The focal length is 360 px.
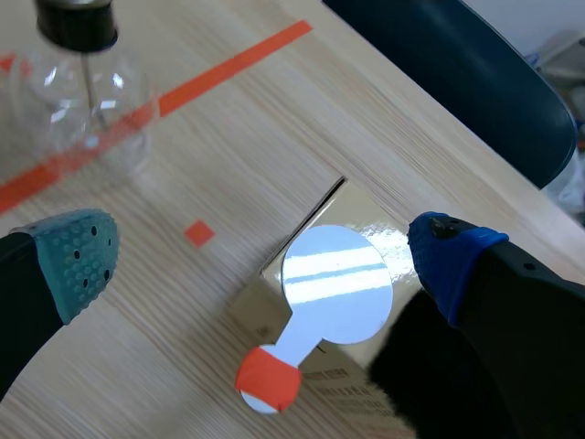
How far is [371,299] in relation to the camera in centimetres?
21.2

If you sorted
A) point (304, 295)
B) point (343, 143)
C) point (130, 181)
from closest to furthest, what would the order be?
point (304, 295), point (130, 181), point (343, 143)

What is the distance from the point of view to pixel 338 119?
41.4 centimetres

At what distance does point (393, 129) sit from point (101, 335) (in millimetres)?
373

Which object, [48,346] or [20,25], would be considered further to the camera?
[20,25]

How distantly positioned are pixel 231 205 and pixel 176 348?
0.417 ft

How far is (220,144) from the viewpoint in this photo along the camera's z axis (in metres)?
0.344

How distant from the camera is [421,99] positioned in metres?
0.489

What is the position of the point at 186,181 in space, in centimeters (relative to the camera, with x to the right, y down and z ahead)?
(-9.9, -3.2, 31.5)

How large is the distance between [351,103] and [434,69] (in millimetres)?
178

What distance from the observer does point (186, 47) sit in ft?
1.248

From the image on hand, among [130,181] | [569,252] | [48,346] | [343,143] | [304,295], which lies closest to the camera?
[304,295]

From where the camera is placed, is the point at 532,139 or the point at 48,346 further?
the point at 532,139

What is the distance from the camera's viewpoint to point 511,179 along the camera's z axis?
483 millimetres

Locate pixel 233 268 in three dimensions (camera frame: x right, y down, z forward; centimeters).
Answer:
(-5.3, 4.2, 29.7)

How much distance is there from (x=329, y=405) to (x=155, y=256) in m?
0.179

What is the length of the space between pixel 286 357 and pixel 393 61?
0.491 m

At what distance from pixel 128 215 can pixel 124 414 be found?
0.469 ft

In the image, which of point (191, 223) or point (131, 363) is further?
point (191, 223)

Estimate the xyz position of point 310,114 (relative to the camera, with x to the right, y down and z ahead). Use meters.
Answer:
(0.014, -0.115, 0.401)

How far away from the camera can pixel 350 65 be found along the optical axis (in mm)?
467

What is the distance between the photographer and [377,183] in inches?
15.48

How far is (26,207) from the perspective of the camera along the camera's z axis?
10.24 inches
